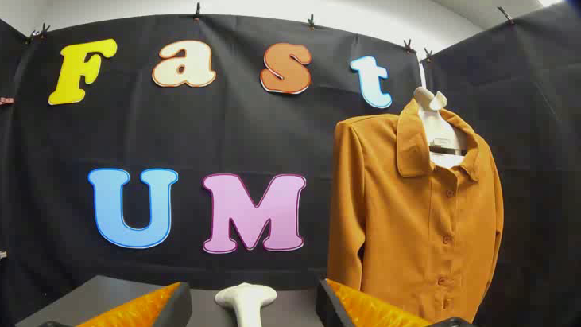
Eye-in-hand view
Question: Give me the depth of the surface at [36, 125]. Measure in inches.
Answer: 25.4 in.

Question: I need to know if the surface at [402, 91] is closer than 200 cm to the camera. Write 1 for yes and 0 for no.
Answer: 1

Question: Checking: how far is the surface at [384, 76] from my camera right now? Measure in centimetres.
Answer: Close to 123.7 cm.

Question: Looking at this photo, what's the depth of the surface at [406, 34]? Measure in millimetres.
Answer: The surface at [406, 34] sits about 1376 mm away.

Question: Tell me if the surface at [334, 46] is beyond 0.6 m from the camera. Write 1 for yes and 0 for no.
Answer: 1

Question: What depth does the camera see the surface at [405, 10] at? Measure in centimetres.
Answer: Somewhere near 140.9 cm.

